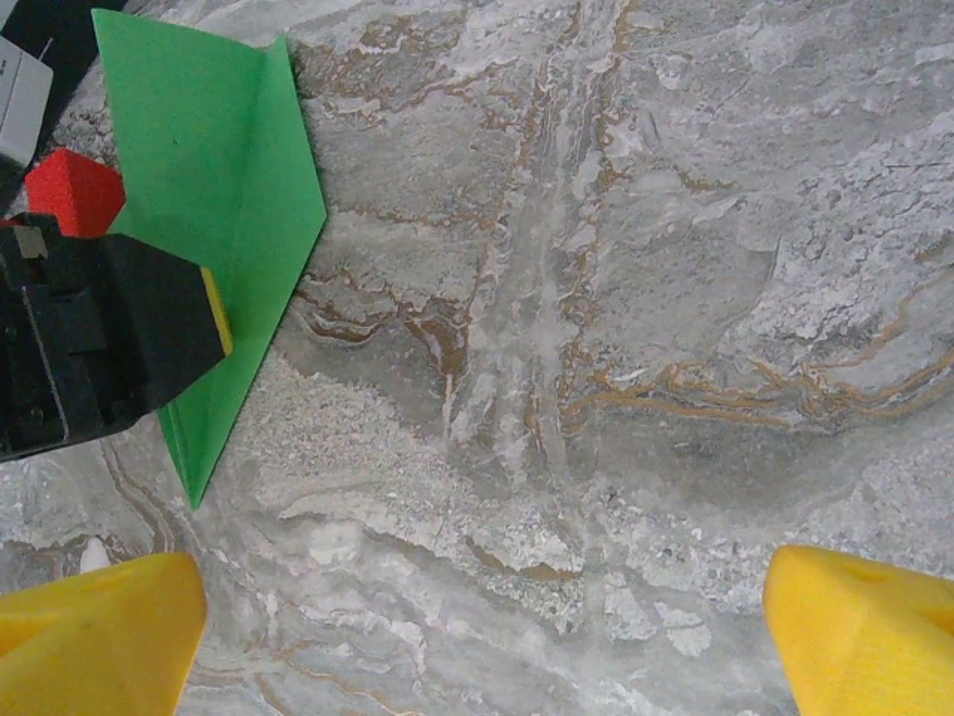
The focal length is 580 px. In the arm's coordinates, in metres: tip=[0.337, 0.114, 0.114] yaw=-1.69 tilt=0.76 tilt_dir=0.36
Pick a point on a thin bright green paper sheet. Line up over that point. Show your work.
Thin bright green paper sheet: at (219, 178)
Where the gripper would land: (610, 533)
Gap right in the image ≈ -0.158 m
Gap up in the image ≈ 0.150 m
Image right, in the arm's axes = (cos(yaw), sin(yaw)) = (cos(-1.69), sin(-1.69)) = (-0.119, -0.993)
Image up, in the arm's axes = (-sin(yaw), cos(yaw)) = (0.993, -0.119)
Move = gap right × image right + gap up × image up = -0.158 × (-0.119, -0.993) + 0.150 × (0.993, -0.119) = (0.168, 0.139) m
New position = tip + move = (0.337, 0.114) + (0.168, 0.139) = (0.505, 0.253) m
Length of the move = √(0.168² + 0.139²) = 0.218 m
Already lined up (within 0.02 m)? 0.218 ≥ 0.02, so no
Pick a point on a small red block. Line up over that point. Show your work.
Small red block: at (70, 187)
Where the gripper would land: (610, 533)
Gap right in the image ≈ -0.231 m
Gap up in the image ≈ 0.154 m
Image right, in the arm's axes = (cos(yaw), sin(yaw)) = (cos(-1.69), sin(-1.69)) = (-0.119, -0.993)
Image up, in the arm's axes = (-sin(yaw), cos(yaw)) = (0.993, -0.119)
Move = gap right × image right + gap up × image up = -0.231 × (-0.119, -0.993) + 0.154 × (0.993, -0.119) = (0.180, 0.211) m
New position = tip + move = (0.337, 0.114) + (0.180, 0.211) = (0.517, 0.325) m
Length of the move = √(0.180² + 0.211²) = 0.277 m
Already lined up (within 0.02 m)? 0.277 ≥ 0.02, so no
